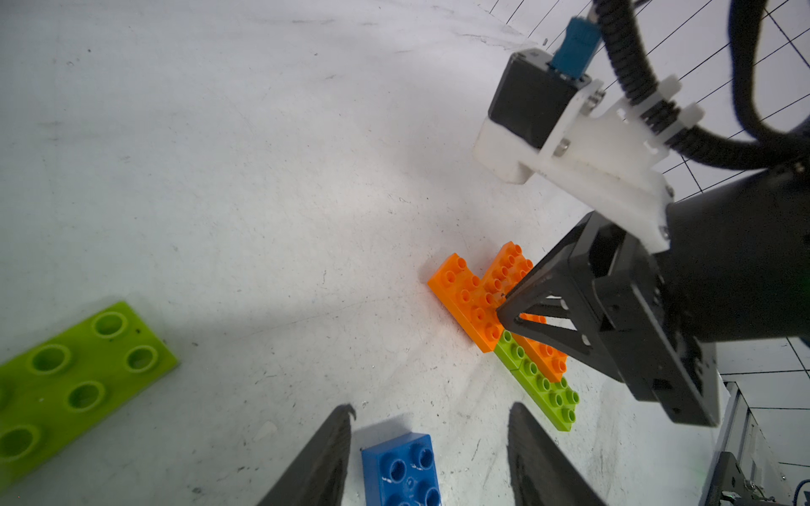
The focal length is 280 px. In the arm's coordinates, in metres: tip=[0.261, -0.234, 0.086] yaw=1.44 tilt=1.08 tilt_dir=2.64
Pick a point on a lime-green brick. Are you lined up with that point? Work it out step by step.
Lime-green brick: pixel (555, 397)
Spot straight below the gripper: (340, 415)
Error right in the image ≈ 0.155 m
Error up in the image ≈ 0.010 m
Image right, in the arm's axes = (cos(yaw), sin(yaw)) = (cos(1.44), sin(1.44)) = (0.130, 0.991)
Image up, in the arm's axes = (-sin(yaw), cos(yaw)) = (-0.991, 0.130)
Move = error right × image right + error up × image up = 0.155 × (0.130, 0.991) + 0.010 × (-0.991, 0.130) = (0.010, 0.155) m
Target = tip + move = (0.261, -0.234) + (0.010, 0.155) = (0.271, -0.079) m
Distance to move = √(0.010² + 0.155²) = 0.155 m
Lined up (within 0.02 m)? 0.155 ≥ 0.02, so no
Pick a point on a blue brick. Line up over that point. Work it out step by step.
Blue brick: pixel (400, 480)
Spot straight below the gripper: (340, 415)
Error right in the image ≈ 0.023 m
Error up in the image ≈ -0.025 m
Image right, in the arm's axes = (cos(yaw), sin(yaw)) = (cos(1.44), sin(1.44)) = (0.130, 0.991)
Image up, in the arm's axes = (-sin(yaw), cos(yaw)) = (-0.991, 0.130)
Move = error right × image right + error up × image up = 0.023 × (0.130, 0.991) + (-0.025) × (-0.991, 0.130) = (0.028, 0.020) m
Target = tip + move = (0.261, -0.234) + (0.028, 0.020) = (0.289, -0.214) m
Distance to move = √(0.028² + 0.020²) = 0.034 m
Lined up before moving (within 0.02 m)? 0.034 ≥ 0.02, so no
